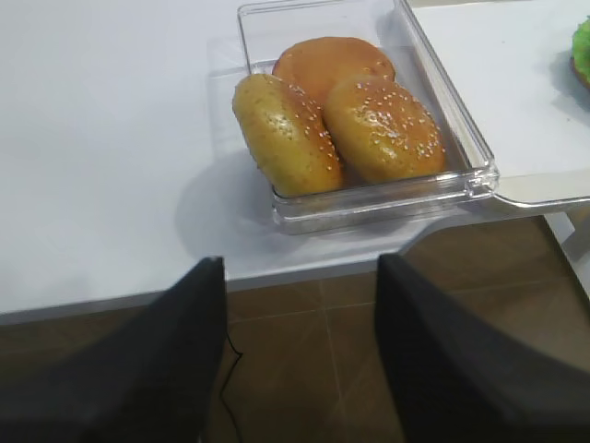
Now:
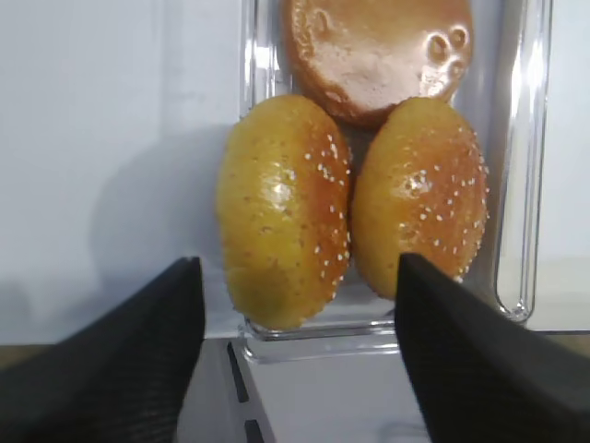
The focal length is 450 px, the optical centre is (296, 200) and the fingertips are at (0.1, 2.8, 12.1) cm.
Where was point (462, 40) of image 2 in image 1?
[384, 66]
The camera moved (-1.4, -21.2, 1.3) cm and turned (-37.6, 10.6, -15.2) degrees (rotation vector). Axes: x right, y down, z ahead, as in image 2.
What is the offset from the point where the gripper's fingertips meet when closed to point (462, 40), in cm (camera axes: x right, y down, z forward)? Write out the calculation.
Same point in image 1: (384, 66)
Lens distortion: small
Corrected for the turn = (384, 66) rotated by (37.6, -10.6, 15.2) degrees = (426, -358)
Disparity in y = -358 - 40 = -398 px
Pixels from centre = -358 - 200 = -558 px
Depth = (focal length * move down - pixels from centre * move ahead) / disparity = (450 * (-21.2) - (-558) * 1.3) / (-398) = (-9540 - (-725.4)) / (-398) = -8814.6 / (-398) = 22.1 cm
Right of the camera = (x - centre x) * depth / focal length = (462 - 296) * 22.1 / 450 = 8.2 cm
Down from the camera = (y - centre y) * depth / focal length = (40 - 200) * 22.1 / 450 = -7.9 cm
From the fingertips = (right, down, depth) - fingertips = (8.2, -7.9, 22.1) - (0.1, 2.8, 12.1) = (8.1, -10.7, 10.0) cm
Would closing now pinch that exact spot? no
